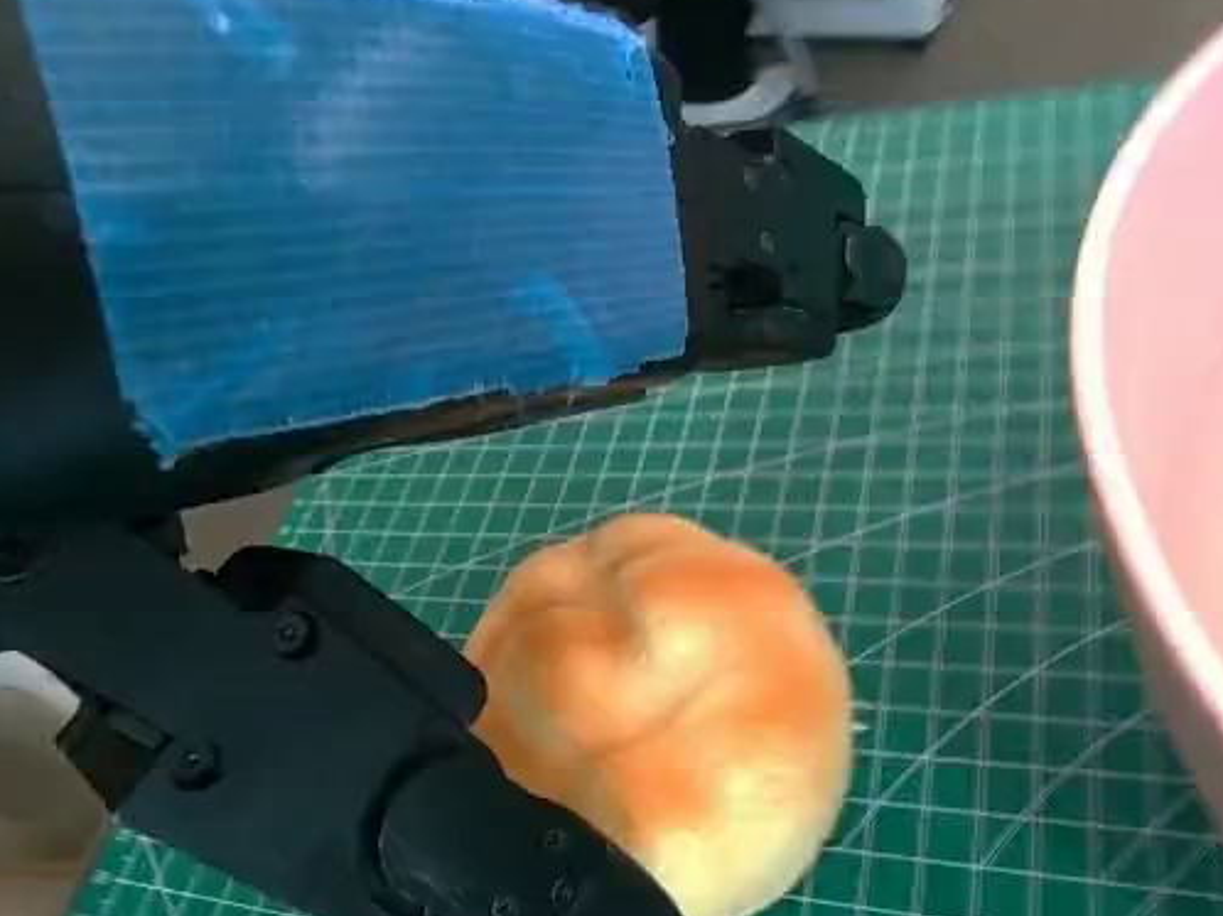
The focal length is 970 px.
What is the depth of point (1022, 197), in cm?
26.7
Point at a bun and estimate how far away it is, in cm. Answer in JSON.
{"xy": [666, 674], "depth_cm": 15.4}
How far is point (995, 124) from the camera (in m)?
0.290
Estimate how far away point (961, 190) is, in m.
0.277
